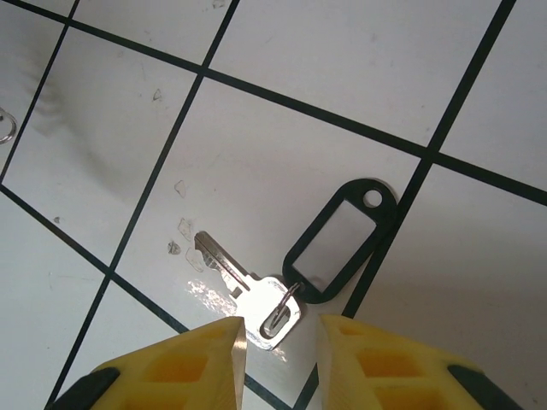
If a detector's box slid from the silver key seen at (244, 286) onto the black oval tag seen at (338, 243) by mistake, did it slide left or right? right
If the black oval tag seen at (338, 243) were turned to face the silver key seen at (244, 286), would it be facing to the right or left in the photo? left
